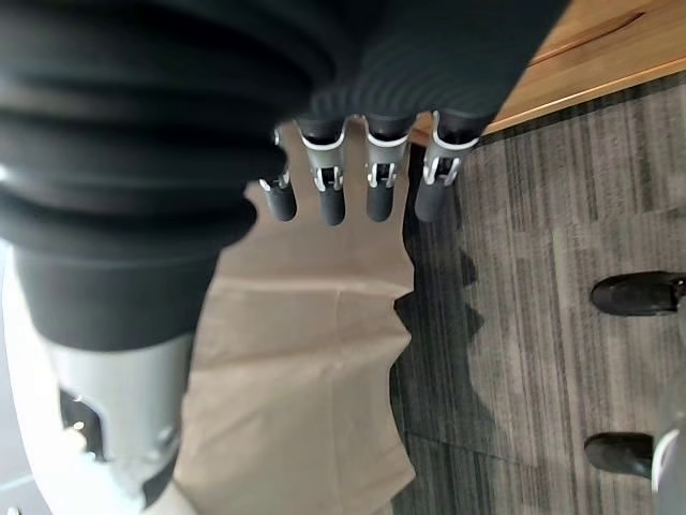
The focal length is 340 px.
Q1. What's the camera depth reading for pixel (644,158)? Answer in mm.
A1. 492 mm

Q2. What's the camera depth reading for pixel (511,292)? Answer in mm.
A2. 641 mm

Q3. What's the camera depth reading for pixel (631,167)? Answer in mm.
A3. 504 mm

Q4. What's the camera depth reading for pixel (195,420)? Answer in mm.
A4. 397 mm

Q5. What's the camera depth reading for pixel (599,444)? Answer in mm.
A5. 557 mm

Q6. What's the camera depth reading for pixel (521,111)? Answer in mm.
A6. 445 mm

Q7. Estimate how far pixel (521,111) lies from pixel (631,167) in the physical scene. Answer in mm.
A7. 217 mm

